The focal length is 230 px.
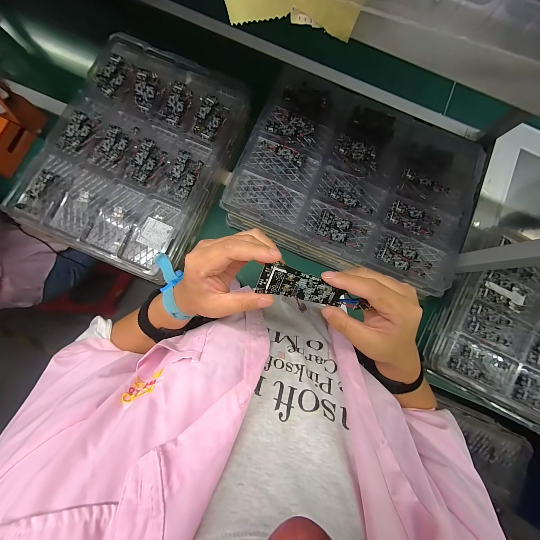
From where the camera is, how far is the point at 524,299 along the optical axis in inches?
23.84

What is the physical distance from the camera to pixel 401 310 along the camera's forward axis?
0.584 ft

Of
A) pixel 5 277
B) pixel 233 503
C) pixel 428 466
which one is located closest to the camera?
pixel 233 503

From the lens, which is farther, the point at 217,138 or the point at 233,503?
the point at 217,138

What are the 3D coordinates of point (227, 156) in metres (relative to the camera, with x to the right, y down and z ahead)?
(-0.120, -0.319, 0.644)

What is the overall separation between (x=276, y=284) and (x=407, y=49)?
290mm

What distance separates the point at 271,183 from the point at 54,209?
0.542 metres

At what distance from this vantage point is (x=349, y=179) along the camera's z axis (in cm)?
58.0

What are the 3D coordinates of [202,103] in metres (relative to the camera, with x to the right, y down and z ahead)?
(-0.182, -0.447, 0.616)

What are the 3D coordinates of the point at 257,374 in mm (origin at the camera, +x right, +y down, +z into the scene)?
(-13, 104, 230)

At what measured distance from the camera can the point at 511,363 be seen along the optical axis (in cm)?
59.1

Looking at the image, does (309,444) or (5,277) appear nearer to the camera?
(309,444)

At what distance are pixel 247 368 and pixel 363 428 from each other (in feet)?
0.386

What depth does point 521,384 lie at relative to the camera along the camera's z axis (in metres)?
0.591

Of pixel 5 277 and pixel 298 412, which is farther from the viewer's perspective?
pixel 5 277

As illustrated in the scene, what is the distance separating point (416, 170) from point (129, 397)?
2.365 feet

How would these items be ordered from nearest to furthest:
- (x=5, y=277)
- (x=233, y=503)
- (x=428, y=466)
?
(x=233, y=503)
(x=428, y=466)
(x=5, y=277)

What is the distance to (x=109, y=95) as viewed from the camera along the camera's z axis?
24.02 inches

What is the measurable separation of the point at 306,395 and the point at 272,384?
0.034 m

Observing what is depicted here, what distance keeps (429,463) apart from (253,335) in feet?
0.684

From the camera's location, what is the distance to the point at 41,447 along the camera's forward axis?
16.4cm

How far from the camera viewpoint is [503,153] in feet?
2.356

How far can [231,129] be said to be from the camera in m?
0.609
